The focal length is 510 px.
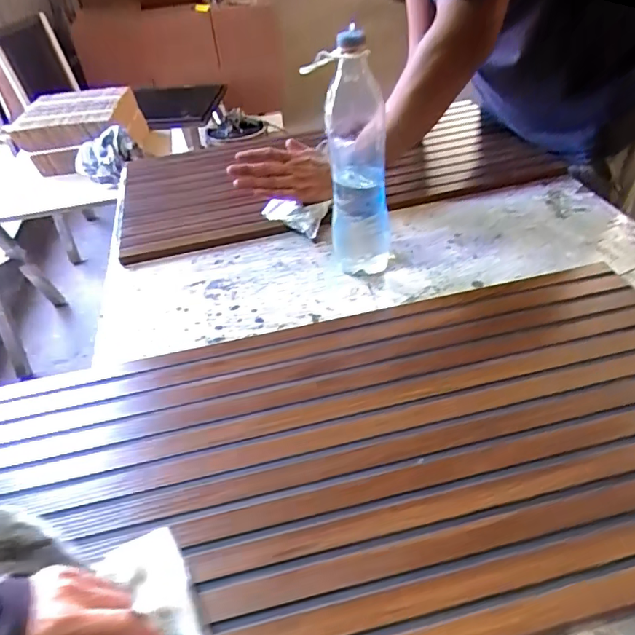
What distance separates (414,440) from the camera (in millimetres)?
490

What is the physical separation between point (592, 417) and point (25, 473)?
1.834 ft

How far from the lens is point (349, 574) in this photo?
39.9cm

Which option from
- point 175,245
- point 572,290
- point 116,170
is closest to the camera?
point 572,290

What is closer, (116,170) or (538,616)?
(538,616)

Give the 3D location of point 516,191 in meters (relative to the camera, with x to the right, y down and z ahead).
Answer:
(0.355, -0.225, 0.903)

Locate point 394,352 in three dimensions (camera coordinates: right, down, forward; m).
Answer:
(0.089, 0.040, 0.585)

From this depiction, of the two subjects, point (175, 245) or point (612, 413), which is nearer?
point (612, 413)

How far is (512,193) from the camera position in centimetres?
89.3

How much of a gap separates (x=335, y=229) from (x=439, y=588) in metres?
0.48

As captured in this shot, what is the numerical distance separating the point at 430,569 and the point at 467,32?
2.208 feet

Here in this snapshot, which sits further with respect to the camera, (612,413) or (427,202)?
(427,202)

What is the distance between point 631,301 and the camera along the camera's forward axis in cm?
62.7

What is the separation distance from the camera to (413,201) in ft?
2.93

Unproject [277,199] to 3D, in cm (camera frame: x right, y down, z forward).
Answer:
(-6.8, -19.9, 85.9)

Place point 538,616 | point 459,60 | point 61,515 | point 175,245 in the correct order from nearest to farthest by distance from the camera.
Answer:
point 538,616
point 61,515
point 459,60
point 175,245

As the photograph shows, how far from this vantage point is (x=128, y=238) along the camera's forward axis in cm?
82.5

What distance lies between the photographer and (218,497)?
0.46 meters

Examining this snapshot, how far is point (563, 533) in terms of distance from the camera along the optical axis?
16.16 inches

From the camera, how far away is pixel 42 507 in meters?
0.46

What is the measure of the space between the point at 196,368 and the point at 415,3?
0.87 metres

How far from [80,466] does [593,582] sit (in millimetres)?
460

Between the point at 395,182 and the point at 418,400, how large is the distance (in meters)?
0.51
